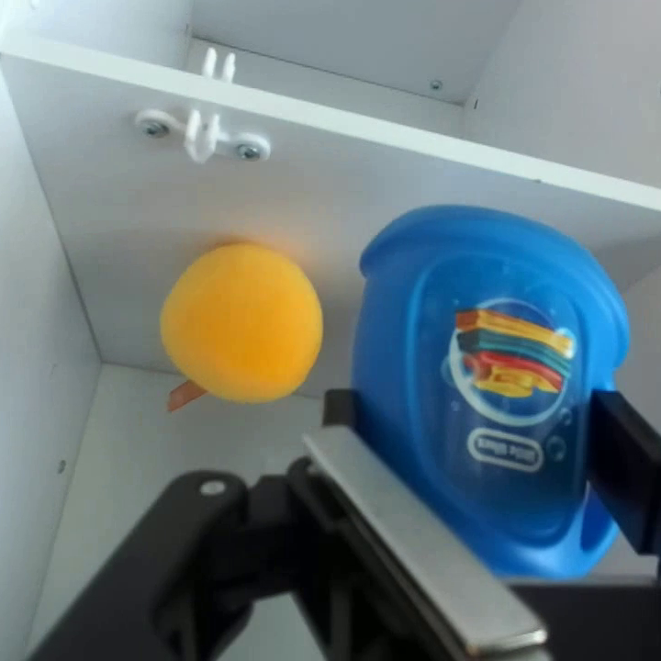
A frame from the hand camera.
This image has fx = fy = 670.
**For a 11 centimeters opening, is the round yellow toy narrow enough?**
Yep.

**How far apart are the round yellow toy at (243, 320) and the blue bottle at (494, 366) in real space, point to point? Reply in plain English.**
About 13.3 centimeters, straight-line.

**Which one is more in the foreground, the blue bottle or the round yellow toy? Reply in plain English.**
The blue bottle is nearer.

